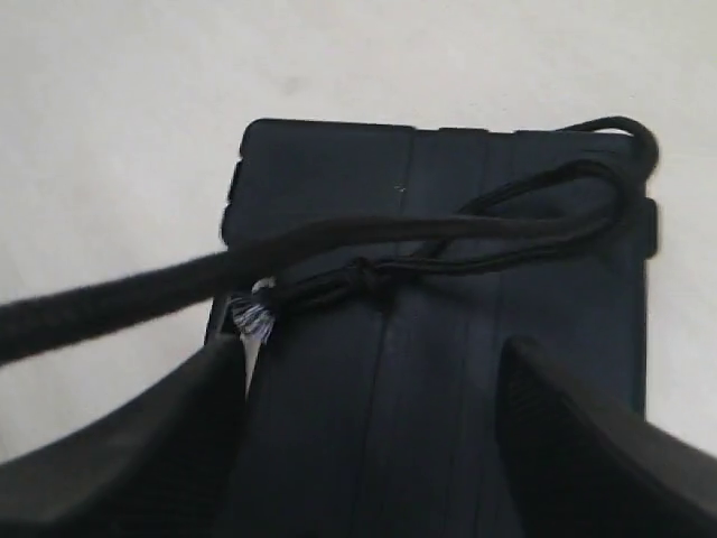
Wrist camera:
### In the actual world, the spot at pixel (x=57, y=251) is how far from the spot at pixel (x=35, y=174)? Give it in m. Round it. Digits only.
0.08

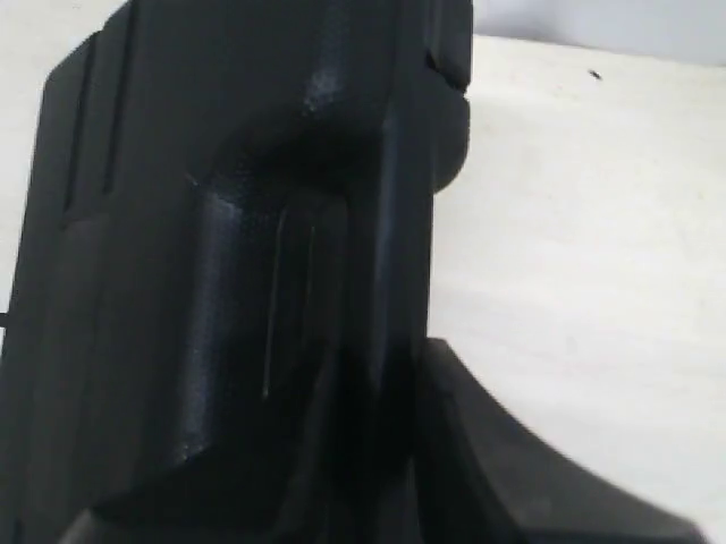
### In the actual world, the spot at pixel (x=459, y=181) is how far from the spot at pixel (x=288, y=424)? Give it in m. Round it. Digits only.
0.24

